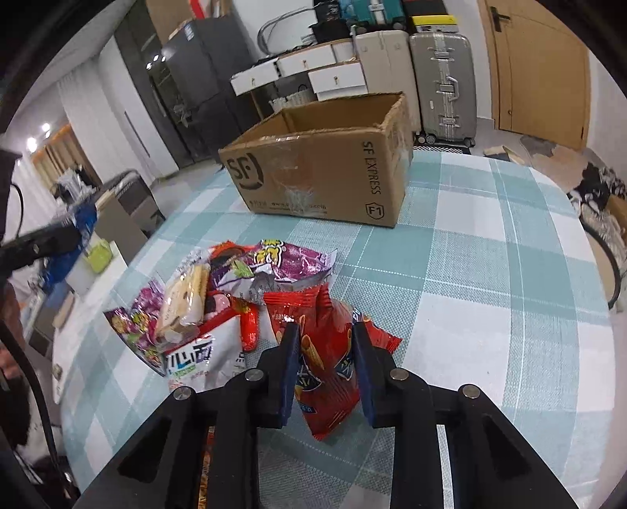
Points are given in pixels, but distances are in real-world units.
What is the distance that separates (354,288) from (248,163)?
0.203m

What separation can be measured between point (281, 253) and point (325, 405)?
0.131 metres

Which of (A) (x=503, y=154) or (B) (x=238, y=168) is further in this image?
(A) (x=503, y=154)

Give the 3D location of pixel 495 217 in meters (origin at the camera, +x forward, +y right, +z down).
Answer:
(0.231, 0.204, -0.064)

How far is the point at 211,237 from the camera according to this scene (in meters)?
0.358

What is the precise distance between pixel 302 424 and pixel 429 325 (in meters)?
0.127

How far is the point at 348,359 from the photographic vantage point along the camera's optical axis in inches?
4.69

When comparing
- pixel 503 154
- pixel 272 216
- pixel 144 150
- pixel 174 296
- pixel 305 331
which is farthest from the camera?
pixel 144 150

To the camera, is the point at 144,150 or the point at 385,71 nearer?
the point at 385,71

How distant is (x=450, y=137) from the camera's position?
1286mm

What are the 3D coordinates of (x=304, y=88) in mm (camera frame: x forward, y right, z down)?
(1575, -169, -1515)

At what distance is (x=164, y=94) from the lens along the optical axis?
172.1 cm

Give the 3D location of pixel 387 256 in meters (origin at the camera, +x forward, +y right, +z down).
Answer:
(0.237, 0.063, -0.015)

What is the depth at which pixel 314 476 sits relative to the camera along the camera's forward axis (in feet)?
0.408

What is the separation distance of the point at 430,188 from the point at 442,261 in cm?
13.0

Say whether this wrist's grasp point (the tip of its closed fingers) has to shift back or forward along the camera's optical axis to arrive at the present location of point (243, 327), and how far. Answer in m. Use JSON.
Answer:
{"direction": "forward", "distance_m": 0.064}

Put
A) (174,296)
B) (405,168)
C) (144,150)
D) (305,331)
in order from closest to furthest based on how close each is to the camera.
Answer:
(305,331) → (174,296) → (405,168) → (144,150)

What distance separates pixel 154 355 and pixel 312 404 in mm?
177

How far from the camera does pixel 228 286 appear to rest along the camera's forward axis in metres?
0.191

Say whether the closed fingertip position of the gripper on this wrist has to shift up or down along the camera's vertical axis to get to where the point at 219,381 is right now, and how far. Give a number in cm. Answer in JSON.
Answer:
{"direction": "down", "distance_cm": 4.4}

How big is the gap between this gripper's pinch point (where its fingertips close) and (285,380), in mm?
52

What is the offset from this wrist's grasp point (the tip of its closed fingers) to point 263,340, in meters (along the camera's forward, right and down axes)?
(0.075, -0.055, 0.025)

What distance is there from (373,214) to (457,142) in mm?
1574

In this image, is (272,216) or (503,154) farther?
(503,154)

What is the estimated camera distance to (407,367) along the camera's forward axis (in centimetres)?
16.3

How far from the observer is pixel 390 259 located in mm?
234

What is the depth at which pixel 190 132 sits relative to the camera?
2100mm
